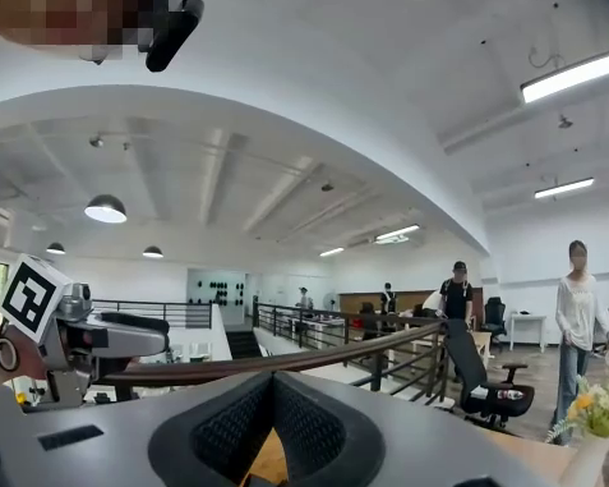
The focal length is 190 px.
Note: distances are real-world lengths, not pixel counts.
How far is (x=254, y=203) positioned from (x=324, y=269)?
4.074 metres

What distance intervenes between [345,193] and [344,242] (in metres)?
2.920

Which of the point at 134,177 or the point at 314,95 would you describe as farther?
the point at 134,177

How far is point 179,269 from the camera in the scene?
5.473 meters

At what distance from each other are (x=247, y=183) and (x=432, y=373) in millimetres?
4517

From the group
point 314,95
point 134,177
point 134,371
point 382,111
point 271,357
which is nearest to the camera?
point 134,371

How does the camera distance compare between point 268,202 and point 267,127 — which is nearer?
point 267,127

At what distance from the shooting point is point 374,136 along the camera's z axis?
1474mm

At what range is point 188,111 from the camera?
815mm

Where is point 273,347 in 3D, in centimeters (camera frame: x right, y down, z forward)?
(-80.1, 283.0, 476.5)

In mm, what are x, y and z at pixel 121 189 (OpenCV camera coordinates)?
(-4162, -1437, 3359)

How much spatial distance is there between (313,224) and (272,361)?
512.8 centimetres

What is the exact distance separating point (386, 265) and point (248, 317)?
5.261 meters

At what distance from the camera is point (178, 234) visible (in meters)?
5.487

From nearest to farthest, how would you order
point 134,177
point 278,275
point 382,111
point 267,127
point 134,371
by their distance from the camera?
1. point 134,371
2. point 267,127
3. point 382,111
4. point 134,177
5. point 278,275

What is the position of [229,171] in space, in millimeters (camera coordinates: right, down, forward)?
(-1492, -1496, 3713)

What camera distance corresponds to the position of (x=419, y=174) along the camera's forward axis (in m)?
1.808

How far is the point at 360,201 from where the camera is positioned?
4360mm

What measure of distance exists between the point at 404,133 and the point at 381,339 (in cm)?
202.7

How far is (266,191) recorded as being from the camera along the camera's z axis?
4488 mm

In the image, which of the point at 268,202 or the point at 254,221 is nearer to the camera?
the point at 268,202

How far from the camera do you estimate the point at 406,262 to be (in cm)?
588.1

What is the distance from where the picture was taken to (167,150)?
279.5cm
